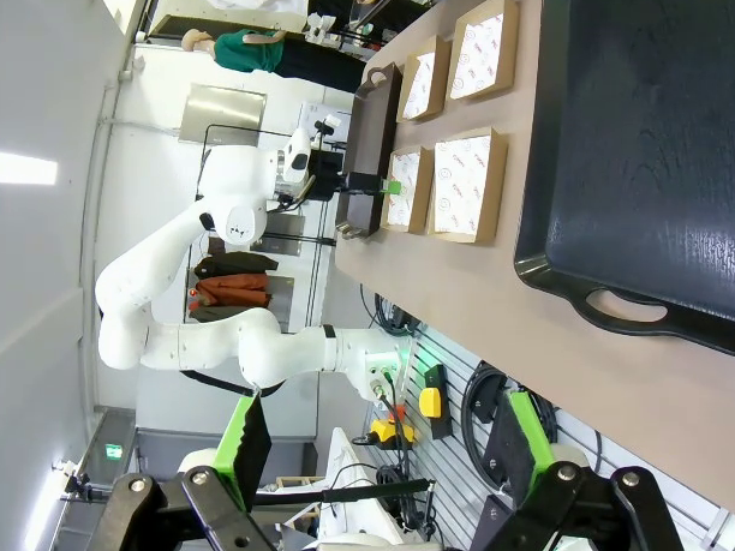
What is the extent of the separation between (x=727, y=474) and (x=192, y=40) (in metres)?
3.135

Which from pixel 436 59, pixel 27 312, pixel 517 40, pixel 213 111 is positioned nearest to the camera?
pixel 517 40

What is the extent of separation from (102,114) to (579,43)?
159.37 inches

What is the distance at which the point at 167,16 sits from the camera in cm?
371.4

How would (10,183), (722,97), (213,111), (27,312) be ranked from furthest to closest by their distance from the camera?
(213,111), (27,312), (10,183), (722,97)

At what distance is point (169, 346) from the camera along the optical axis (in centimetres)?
85.9

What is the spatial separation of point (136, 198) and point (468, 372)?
3.912 metres

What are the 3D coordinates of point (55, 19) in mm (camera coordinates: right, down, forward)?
(-1930, -1589, 1854)

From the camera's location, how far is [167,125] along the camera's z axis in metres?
3.728

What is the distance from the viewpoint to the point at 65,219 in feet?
9.421

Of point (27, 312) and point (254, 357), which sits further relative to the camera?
point (27, 312)

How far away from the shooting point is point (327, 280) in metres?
4.476

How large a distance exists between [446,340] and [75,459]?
4.119m

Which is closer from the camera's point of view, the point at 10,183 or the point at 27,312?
the point at 10,183

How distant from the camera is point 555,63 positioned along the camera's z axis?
1.322 ft

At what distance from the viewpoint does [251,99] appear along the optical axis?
3954mm

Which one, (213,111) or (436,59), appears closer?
(436,59)

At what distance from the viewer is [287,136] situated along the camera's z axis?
13.536ft

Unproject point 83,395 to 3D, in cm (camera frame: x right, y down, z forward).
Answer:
(-282.6, 118.1, 357.7)

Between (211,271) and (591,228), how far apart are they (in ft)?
12.722

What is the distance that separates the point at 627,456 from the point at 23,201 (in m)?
3.094

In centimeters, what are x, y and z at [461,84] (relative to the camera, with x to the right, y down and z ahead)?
(13.8, -28.1, 58.8)

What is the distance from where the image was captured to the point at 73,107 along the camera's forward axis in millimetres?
2583
